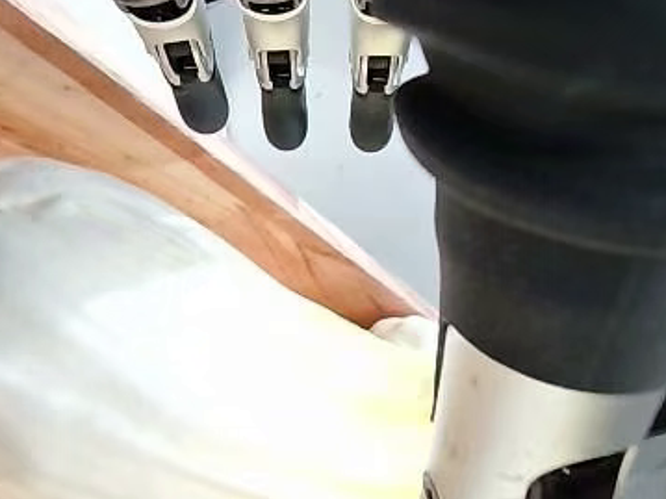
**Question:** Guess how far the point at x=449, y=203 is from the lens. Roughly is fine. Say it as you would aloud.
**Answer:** Seven centimetres.

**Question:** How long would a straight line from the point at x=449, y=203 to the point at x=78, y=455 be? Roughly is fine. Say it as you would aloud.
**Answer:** Eleven centimetres.

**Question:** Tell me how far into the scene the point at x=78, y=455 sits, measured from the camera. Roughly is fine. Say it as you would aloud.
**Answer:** Thirteen centimetres.

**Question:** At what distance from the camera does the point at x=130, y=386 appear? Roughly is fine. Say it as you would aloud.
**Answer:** Fourteen centimetres.

